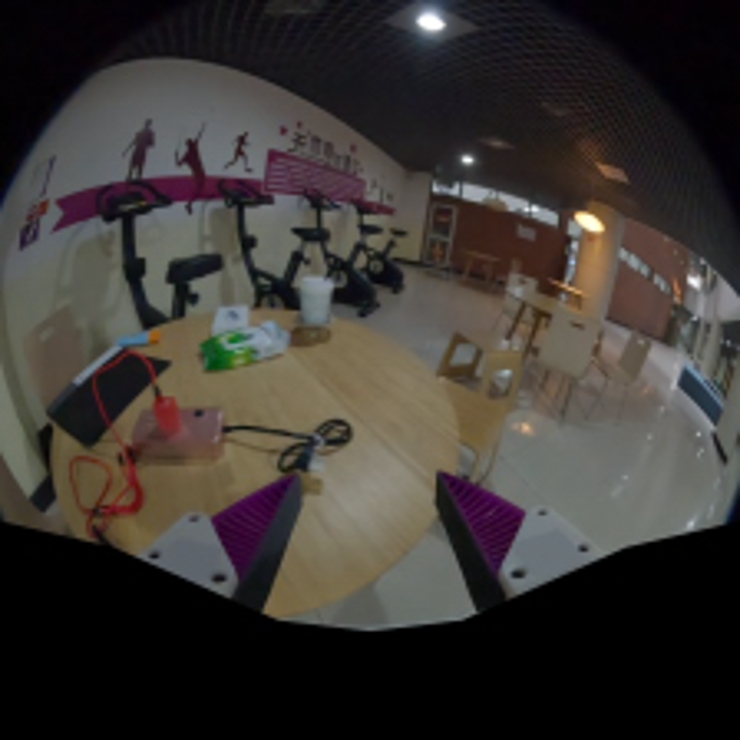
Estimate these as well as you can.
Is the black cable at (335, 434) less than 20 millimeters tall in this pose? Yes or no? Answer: no
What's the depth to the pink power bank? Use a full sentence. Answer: Relative to the camera, the pink power bank sits at a depth of 352 millimeters.
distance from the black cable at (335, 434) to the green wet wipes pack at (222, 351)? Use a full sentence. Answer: The distance of the black cable at (335, 434) from the green wet wipes pack at (222, 351) is about 331 millimeters.
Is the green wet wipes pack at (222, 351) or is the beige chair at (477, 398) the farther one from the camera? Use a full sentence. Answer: Comparing the green wet wipes pack at (222, 351) with the beige chair at (477, 398), the object at greater depth is the beige chair.
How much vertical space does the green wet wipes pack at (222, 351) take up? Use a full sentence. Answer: As it sits, the green wet wipes pack at (222, 351) is 39 millimeters tall.
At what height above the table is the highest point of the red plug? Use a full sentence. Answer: Measured up from the table, the highest point of the red plug is at 81 millimeters.
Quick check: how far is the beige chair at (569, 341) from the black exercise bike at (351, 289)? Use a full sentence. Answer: Between the beige chair at (569, 341) and the black exercise bike at (351, 289), the distance is 2426 millimeters.
